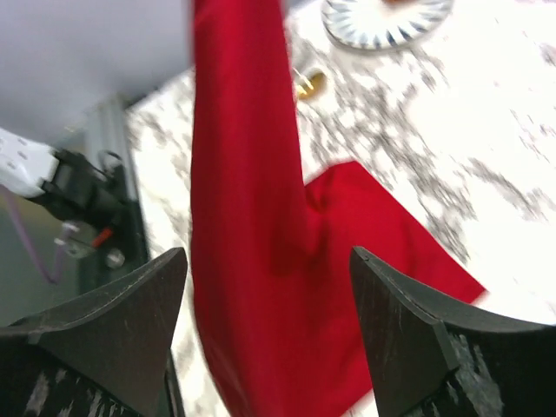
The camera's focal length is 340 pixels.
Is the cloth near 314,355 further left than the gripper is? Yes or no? no
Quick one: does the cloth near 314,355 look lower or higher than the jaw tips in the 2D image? lower
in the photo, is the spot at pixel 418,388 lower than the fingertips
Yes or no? yes
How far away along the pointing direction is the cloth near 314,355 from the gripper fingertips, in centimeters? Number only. 3.8
